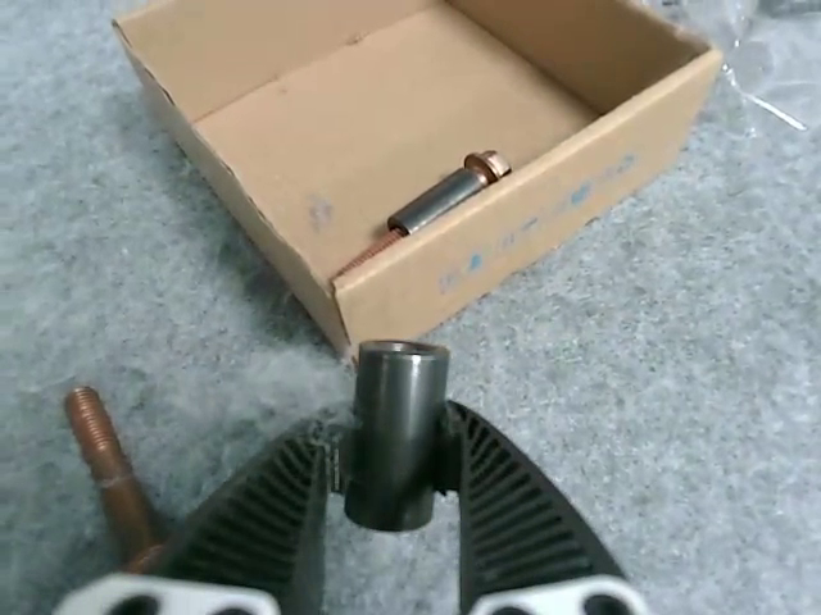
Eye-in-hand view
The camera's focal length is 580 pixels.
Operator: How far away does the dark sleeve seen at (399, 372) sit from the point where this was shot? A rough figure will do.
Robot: Approximately 12 centimetres.
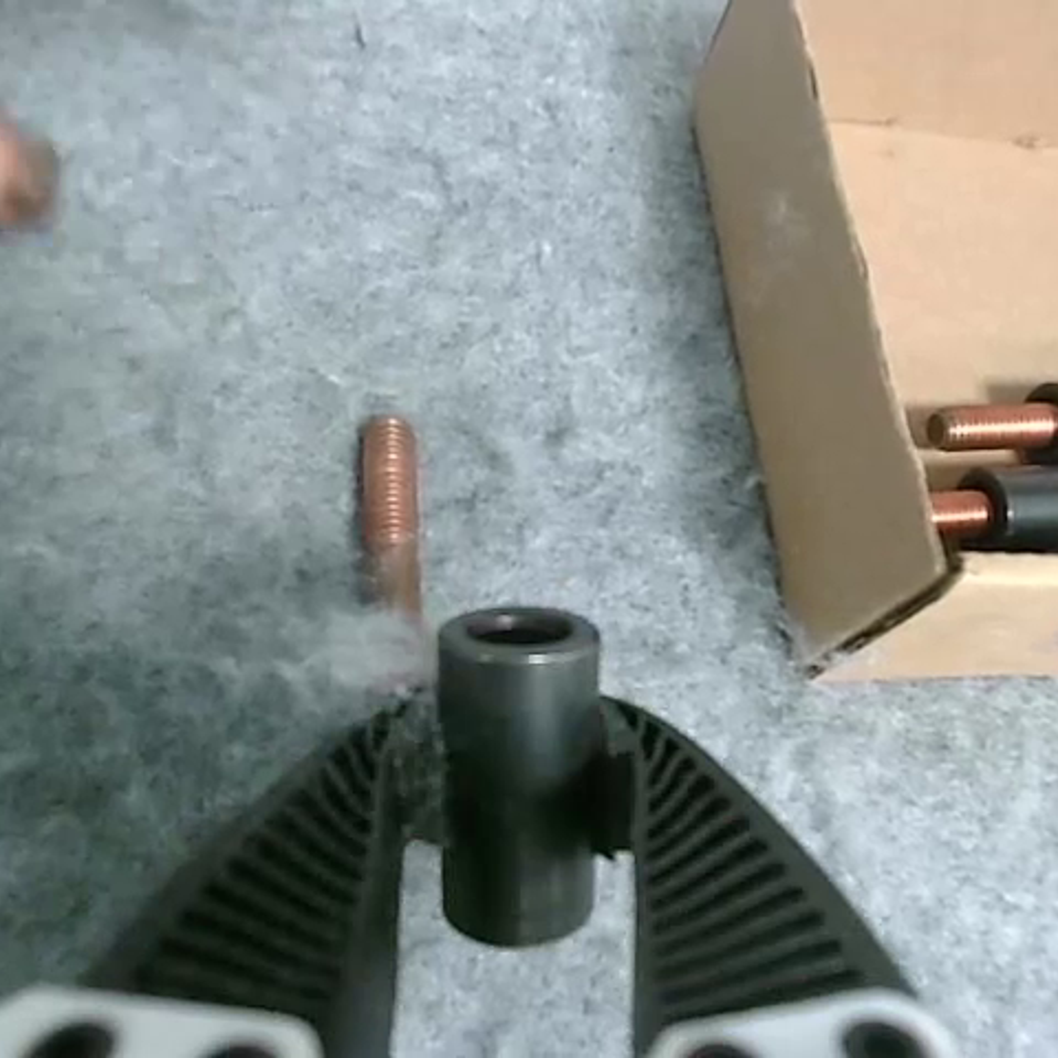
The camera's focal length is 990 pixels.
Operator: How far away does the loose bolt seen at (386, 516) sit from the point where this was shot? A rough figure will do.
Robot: Approximately 17 centimetres.
